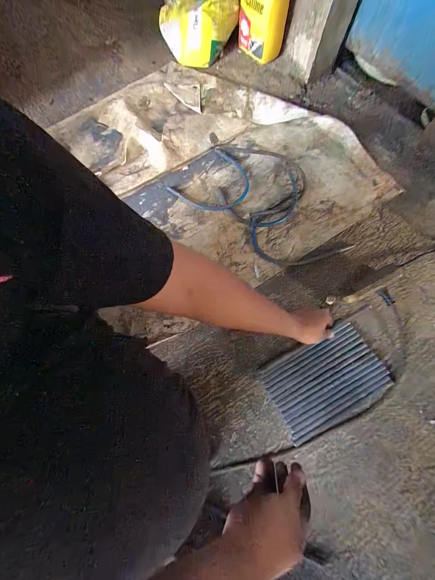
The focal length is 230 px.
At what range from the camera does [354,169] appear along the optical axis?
754mm

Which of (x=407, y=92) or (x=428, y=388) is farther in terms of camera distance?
(x=407, y=92)

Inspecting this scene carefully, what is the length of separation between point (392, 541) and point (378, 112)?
4.180 feet

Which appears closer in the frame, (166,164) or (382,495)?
(382,495)

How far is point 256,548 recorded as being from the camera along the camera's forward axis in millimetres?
234

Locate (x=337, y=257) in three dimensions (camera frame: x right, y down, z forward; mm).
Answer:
(344, -92, 658)

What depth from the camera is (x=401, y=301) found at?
1.997ft

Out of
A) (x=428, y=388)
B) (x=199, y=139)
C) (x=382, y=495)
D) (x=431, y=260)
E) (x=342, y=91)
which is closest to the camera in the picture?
(x=382, y=495)

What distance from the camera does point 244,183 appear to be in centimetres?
74.7

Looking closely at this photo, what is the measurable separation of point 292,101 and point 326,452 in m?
1.097

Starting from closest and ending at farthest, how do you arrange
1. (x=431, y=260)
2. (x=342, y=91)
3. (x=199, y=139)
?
(x=431, y=260) < (x=199, y=139) < (x=342, y=91)

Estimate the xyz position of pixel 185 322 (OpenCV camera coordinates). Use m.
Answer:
(-0.085, 0.088, 0.610)

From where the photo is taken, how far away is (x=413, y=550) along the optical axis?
45.7cm

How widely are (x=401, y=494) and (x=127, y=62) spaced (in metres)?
1.628

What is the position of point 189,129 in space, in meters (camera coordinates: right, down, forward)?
(-0.098, -0.561, 0.801)

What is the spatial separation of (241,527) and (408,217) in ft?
2.809

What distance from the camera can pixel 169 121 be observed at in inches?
31.32

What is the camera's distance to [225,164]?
77.4 centimetres

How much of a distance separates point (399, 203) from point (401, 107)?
0.423 metres

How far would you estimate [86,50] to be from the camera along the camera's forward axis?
3.264 feet

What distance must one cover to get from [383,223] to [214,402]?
709 millimetres

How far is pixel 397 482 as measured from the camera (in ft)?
1.601

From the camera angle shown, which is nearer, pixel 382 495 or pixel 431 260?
pixel 382 495
